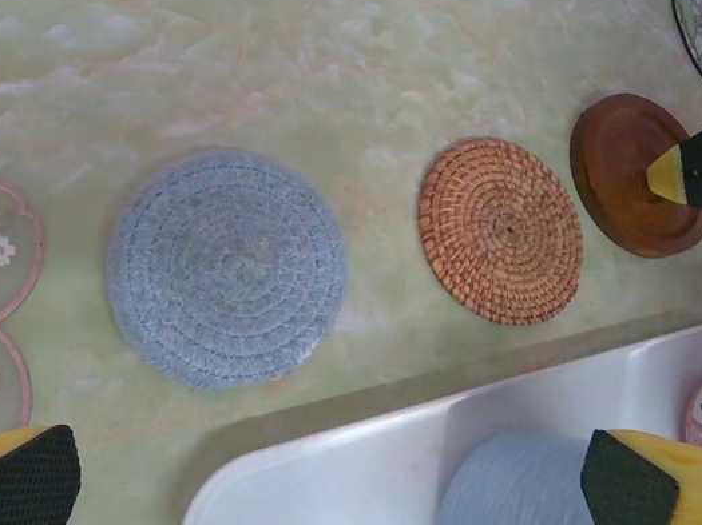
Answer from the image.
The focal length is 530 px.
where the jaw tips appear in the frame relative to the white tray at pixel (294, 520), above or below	above
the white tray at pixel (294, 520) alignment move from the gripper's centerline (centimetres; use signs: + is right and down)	[-1, 13]
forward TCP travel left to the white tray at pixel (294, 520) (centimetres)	7
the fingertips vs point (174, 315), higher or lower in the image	lower
